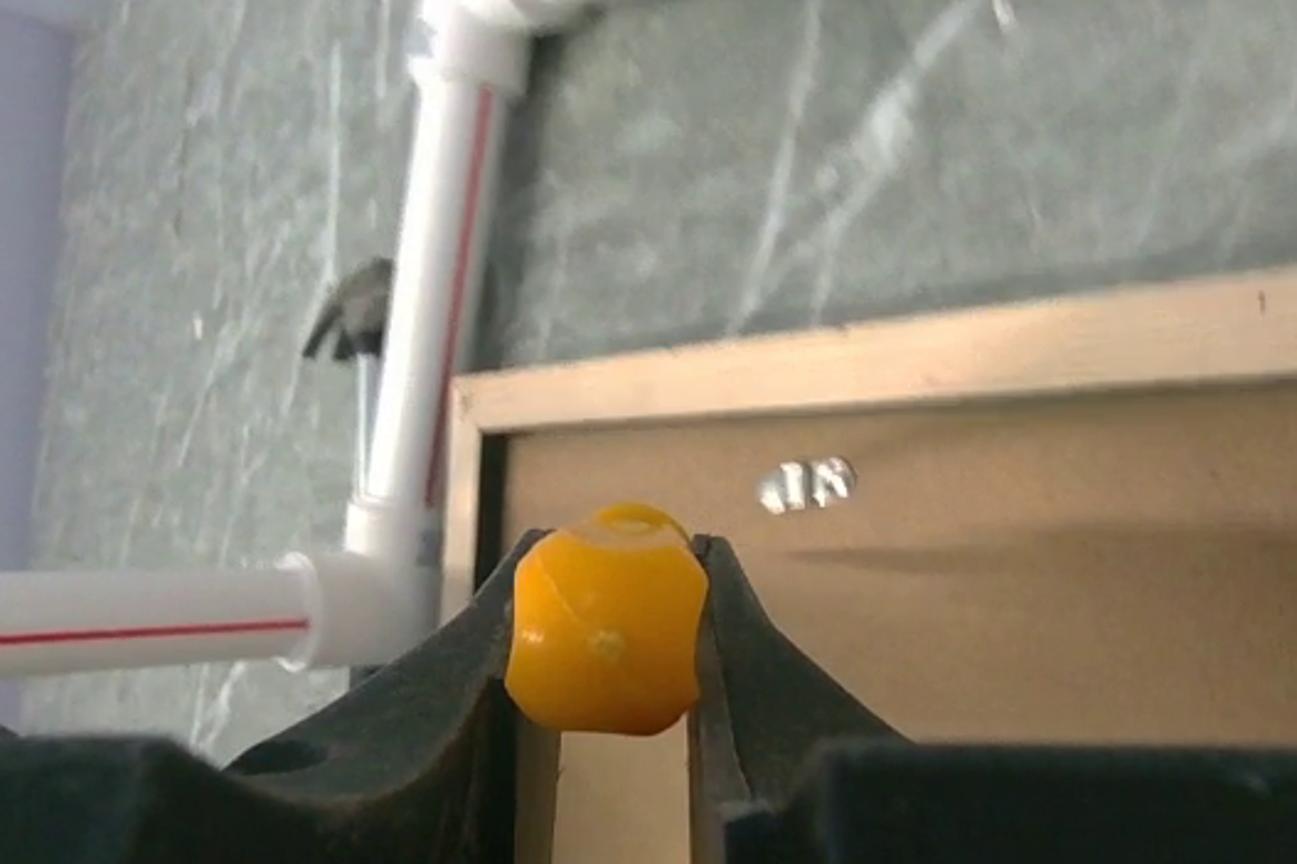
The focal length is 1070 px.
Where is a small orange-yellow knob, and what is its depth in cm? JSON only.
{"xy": [611, 587], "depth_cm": 9.5}
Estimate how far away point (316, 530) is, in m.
0.40
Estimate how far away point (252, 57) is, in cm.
50.1
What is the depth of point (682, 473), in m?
0.24
